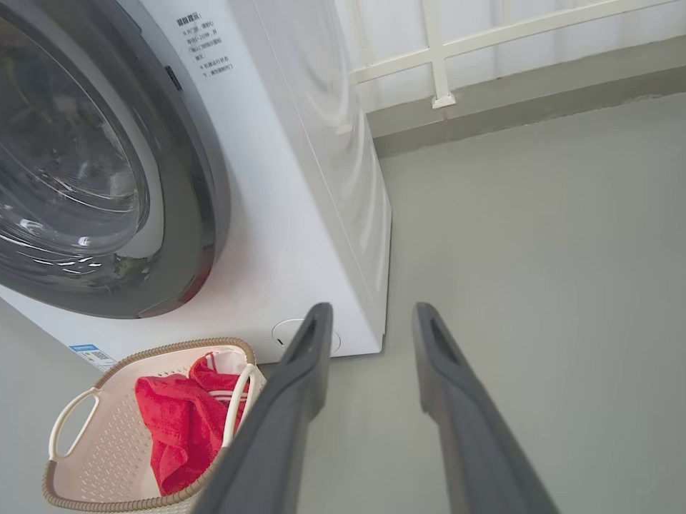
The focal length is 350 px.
### What depth would a depth sensor at the camera report for the spot at column 339, row 133? Reply in plain English.
Maybe 48.3cm.

### Tell me the distance from the viewpoint to the white railing at column 434, row 57. Reply in plain English.
Estimated at 92.5cm.

### camera to the spot at column 120, row 78 distance pls
Reply in plain English.
27.0cm, roughly.

### Find which of the spot at column 307, row 210 and the spot at column 535, row 121 lies farther from the camera. Reply in plain English.
That would be the spot at column 535, row 121.

### Please identify which of the spot at column 121, row 241 and the spot at column 455, row 147 is nearest the camera. Reply in plain English.
Looks like the spot at column 121, row 241.

### Tell me the distance from the camera to the spot at column 296, row 250. Reply in plain English.
I'd estimate 40.8cm.

